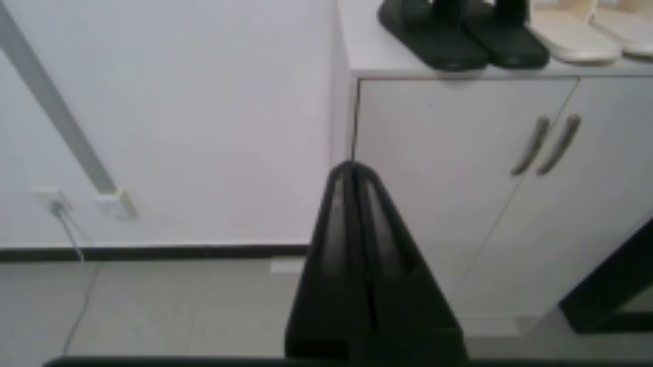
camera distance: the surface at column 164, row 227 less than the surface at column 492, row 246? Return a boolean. false
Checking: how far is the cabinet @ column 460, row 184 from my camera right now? 51.5 cm
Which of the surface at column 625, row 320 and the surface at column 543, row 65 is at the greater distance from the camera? the surface at column 625, row 320
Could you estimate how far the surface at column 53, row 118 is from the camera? 73.3 cm
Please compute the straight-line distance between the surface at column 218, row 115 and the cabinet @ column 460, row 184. 54.5 cm
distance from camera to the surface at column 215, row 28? 63.8 cm
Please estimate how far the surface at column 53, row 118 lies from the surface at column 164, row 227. 42.8 cm
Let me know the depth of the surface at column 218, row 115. 76.5 cm
